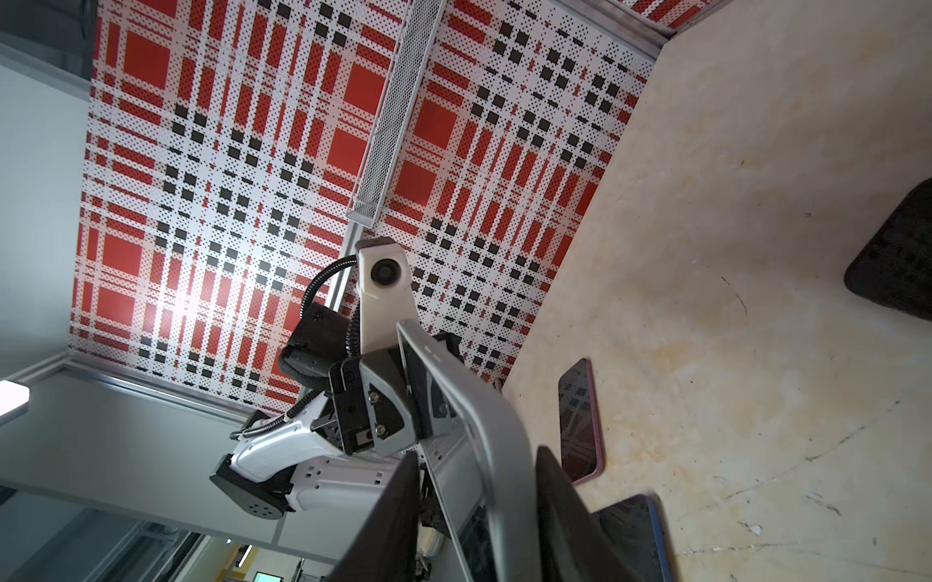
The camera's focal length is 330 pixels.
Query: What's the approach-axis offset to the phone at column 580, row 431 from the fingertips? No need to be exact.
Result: 0.23m
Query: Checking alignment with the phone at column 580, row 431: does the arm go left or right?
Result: Right
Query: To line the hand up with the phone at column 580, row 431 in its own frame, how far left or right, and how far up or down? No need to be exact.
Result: Right 0.14m / down 0.25m
